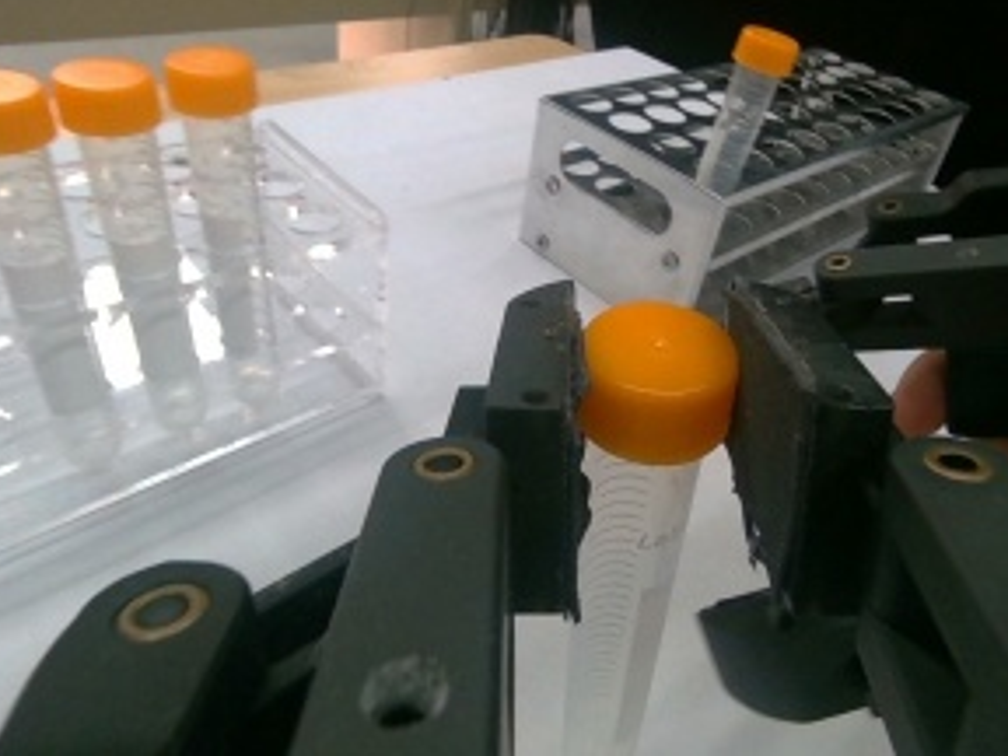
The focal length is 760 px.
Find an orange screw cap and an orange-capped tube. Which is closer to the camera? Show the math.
Orange screw cap: at (211, 71), depth ≈ 18.0 cm
Orange-capped tube: at (659, 348), depth ≈ 10.9 cm
Comparison: 10.9 < 18.0
Answer: orange-capped tube
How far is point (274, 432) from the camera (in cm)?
25.3
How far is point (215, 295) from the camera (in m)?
0.210
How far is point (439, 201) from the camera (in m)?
0.394
